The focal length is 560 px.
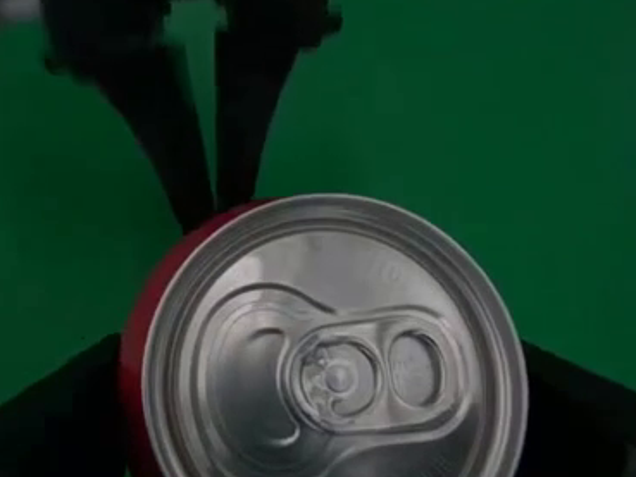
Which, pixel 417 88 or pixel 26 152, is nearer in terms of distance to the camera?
pixel 26 152

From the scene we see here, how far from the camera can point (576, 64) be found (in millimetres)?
276

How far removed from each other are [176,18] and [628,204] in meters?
0.21

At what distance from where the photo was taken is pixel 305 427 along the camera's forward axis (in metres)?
0.07

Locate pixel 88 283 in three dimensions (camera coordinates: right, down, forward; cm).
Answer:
(-8.9, 1.7, 20.6)

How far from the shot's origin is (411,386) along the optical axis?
7.9cm

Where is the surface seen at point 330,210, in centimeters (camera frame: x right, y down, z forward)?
(0.1, -0.4, 8.4)

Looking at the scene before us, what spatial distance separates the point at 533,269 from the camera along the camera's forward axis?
0.24 metres

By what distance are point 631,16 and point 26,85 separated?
0.28 m

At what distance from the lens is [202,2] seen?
0.25 m

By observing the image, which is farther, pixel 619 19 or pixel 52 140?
pixel 619 19

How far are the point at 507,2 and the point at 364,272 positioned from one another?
0.795ft

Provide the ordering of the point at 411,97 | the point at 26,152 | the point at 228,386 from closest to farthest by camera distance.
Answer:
1. the point at 228,386
2. the point at 26,152
3. the point at 411,97

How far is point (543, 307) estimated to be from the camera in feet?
0.78

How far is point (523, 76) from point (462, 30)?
3.5 centimetres

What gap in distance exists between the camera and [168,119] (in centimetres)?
14.1

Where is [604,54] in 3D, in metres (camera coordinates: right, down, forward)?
(0.130, -0.085, 0.281)

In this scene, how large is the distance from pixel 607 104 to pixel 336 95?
124 mm

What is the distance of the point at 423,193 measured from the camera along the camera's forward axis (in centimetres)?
24.3

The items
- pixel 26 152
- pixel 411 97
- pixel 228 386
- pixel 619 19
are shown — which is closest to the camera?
pixel 228 386

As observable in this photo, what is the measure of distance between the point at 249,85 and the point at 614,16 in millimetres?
225

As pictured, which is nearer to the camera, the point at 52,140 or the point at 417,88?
the point at 52,140

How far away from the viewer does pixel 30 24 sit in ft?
0.76
